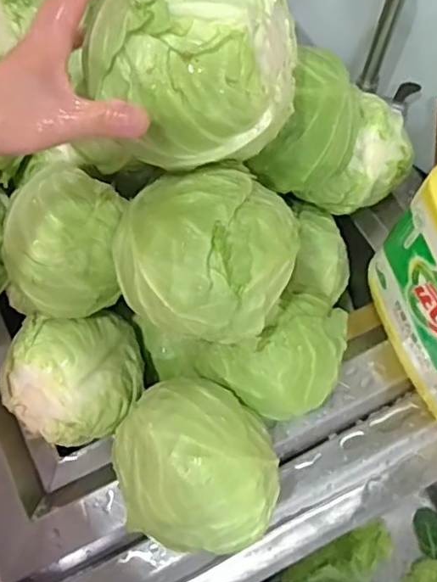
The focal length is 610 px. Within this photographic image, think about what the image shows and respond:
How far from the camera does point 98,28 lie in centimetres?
39.0

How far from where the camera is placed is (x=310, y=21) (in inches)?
30.51

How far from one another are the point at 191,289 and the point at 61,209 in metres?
0.141

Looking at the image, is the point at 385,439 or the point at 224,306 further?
the point at 385,439

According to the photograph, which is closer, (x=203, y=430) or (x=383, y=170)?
(x=203, y=430)

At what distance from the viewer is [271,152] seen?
1.637 ft

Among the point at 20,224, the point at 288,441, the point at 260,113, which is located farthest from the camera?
the point at 288,441

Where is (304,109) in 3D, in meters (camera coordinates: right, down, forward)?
(0.066, -0.142, 0.490)

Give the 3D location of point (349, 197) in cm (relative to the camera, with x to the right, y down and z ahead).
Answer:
(13.0, -9.5, 63.4)

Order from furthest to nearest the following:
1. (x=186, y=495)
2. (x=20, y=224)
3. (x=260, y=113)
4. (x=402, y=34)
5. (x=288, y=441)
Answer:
(x=402, y=34) → (x=288, y=441) → (x=20, y=224) → (x=186, y=495) → (x=260, y=113)

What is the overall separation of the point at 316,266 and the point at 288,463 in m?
0.195

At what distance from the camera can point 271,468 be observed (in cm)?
48.2

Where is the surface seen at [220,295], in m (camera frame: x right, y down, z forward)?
(0.000, 0.003, 0.424)

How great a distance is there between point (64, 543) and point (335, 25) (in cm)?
65.2

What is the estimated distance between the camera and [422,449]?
1.985 ft

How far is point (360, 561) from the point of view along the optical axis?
774 millimetres

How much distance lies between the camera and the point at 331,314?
54.6 cm

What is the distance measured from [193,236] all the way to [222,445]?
0.158m

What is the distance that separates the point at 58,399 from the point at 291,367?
20.4 centimetres

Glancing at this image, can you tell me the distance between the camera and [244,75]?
37.5 centimetres

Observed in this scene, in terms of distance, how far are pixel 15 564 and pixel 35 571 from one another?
1.9cm

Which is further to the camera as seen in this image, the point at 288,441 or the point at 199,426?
the point at 288,441

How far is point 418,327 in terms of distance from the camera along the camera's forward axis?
55.5cm
